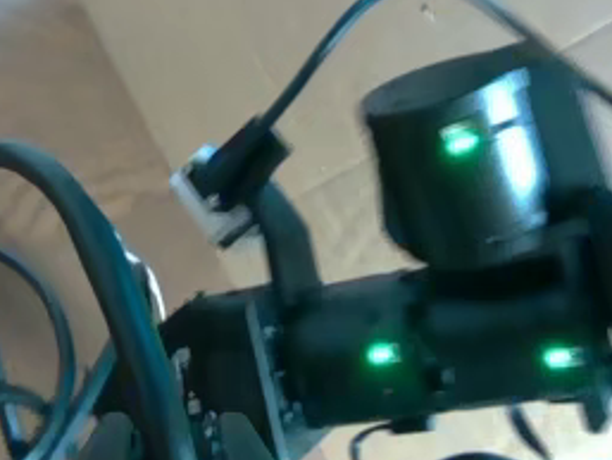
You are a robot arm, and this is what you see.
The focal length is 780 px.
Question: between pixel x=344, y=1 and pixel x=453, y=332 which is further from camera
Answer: pixel x=344, y=1

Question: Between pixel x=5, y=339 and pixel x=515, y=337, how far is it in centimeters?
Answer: 34.6 cm

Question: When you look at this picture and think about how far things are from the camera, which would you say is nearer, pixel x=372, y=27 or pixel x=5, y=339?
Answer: pixel x=5, y=339

